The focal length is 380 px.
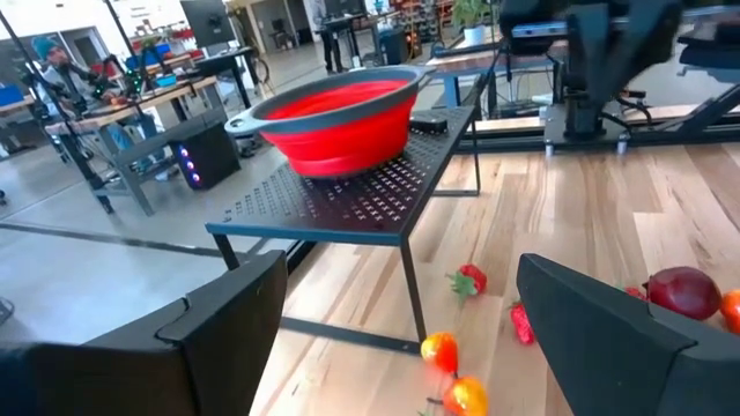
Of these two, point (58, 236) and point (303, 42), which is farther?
point (303, 42)

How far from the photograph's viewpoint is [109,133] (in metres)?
2.95

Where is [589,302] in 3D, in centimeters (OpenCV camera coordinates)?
(4.5, 1.9, 7.7)

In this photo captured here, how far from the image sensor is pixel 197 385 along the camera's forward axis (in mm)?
61

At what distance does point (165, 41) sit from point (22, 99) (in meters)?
2.10

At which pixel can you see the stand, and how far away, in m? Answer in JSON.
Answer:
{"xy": [346, 198], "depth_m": 0.364}

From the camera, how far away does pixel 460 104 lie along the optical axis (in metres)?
1.77

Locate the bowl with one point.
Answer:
(335, 110)

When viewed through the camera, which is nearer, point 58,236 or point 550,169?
point 550,169

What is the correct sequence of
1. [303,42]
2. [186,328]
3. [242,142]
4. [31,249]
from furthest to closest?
[303,42] → [242,142] → [31,249] → [186,328]

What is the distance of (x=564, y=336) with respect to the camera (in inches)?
3.37

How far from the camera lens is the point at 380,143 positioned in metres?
0.38

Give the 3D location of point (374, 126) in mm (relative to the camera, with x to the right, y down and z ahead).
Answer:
(2, -81, 357)

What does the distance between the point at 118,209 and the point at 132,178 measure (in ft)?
1.73

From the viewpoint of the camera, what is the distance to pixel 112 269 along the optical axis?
2.39 m

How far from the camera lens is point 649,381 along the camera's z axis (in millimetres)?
64

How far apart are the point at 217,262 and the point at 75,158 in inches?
77.01

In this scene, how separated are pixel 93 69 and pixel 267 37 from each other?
240.5cm

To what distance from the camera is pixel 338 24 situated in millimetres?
5012
